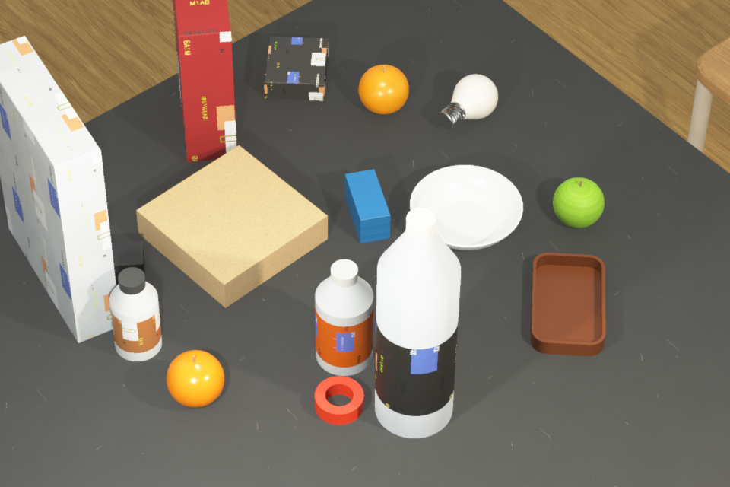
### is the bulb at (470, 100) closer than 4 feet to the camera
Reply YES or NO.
NO.

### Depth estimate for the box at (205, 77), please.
8.7 feet.

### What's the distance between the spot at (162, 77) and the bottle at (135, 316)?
5.5 feet.

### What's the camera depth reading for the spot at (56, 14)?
13.9 feet.

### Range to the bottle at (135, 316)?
8.1 feet.

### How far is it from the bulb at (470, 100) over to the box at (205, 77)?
1.1 feet.

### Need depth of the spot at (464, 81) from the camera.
9.1 feet.

